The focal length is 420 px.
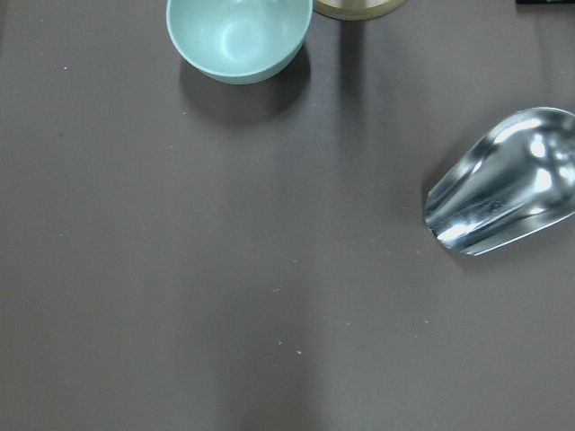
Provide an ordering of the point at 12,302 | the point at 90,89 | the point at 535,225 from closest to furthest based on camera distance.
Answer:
the point at 535,225, the point at 12,302, the point at 90,89

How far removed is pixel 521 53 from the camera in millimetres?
404

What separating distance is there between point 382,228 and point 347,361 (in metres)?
0.12

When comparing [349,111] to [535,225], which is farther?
[349,111]

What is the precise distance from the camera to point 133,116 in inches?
16.89

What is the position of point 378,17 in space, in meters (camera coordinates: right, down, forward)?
(0.092, -0.201, 0.424)

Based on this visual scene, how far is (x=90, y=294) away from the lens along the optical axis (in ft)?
1.32

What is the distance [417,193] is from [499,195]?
7.0 centimetres

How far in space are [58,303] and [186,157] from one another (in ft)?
0.62

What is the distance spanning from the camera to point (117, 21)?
1.472 feet

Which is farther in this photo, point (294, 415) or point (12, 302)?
point (12, 302)

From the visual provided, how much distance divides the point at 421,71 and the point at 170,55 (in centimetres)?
25.9

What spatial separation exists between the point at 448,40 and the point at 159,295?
0.38 metres

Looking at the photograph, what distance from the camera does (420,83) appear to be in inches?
16.10

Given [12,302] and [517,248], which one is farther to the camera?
[12,302]

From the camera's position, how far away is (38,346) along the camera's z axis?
39.9 cm

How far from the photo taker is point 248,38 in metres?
0.42

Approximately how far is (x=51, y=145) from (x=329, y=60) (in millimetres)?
300

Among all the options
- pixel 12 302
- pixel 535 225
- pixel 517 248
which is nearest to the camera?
pixel 535 225

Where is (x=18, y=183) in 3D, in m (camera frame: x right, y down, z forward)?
(-0.279, -0.032, 0.428)

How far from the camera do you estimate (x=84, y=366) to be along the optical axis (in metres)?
0.39

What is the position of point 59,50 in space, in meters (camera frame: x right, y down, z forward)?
(-0.248, -0.177, 0.449)

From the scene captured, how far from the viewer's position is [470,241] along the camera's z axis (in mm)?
365
